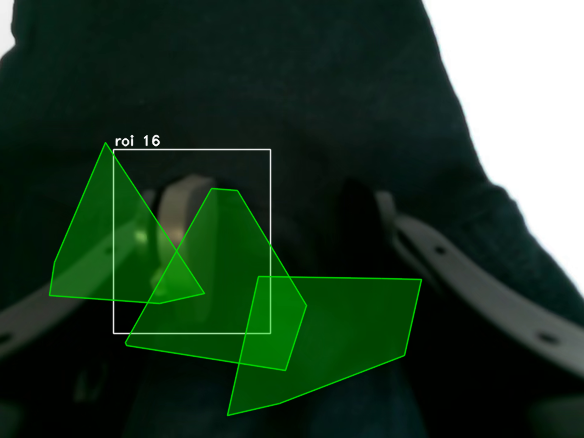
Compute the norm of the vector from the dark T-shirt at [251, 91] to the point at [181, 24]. 45 mm
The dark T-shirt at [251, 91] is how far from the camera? 132 mm
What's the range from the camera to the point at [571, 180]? 142 mm
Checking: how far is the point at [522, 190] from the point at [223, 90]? 132 mm
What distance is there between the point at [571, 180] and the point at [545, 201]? 13 mm
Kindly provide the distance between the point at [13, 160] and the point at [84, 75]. 50 mm
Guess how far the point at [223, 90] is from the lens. 134 mm
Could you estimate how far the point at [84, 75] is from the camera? 139 mm
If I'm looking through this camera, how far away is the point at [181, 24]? 140 mm
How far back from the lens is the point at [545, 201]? 143 mm
